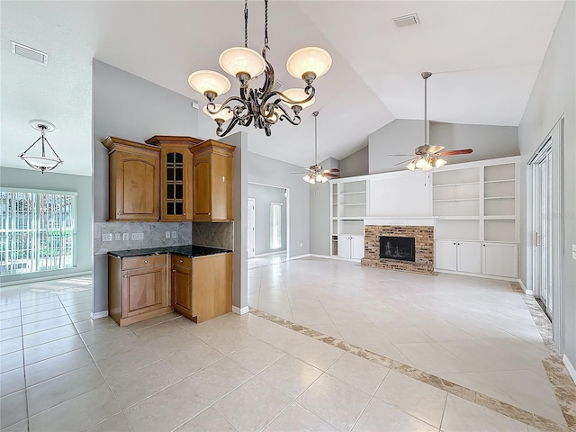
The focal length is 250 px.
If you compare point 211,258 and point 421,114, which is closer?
point 211,258

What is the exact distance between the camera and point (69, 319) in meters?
3.37

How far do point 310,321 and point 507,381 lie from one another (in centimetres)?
193

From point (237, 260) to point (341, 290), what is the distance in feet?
7.17

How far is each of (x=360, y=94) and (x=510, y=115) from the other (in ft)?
9.33

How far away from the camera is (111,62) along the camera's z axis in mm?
3385

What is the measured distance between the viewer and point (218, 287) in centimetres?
345

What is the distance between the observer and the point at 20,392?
1.93 meters

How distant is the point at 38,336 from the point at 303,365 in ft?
10.1

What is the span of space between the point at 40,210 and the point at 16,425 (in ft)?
19.5

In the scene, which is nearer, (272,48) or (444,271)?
(272,48)

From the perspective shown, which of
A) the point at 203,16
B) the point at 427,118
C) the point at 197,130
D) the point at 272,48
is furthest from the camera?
the point at 427,118

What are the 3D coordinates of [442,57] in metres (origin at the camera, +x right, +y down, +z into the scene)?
(2.05, -2.11, 3.33)

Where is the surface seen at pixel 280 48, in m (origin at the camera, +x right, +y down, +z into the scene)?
(-0.11, -2.31, 3.45)

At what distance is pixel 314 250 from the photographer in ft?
28.8

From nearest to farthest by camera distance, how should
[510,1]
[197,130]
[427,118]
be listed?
[510,1] → [197,130] → [427,118]

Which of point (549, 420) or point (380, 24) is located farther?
point (380, 24)

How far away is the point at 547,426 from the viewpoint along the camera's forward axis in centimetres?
161

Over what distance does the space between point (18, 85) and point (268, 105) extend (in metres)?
3.47

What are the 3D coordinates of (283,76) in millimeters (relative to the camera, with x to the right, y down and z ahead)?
(-80, -2253, 4055)

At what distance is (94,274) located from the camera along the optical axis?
3.38m

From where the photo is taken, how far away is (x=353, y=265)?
707cm

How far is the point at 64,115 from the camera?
3.98 meters
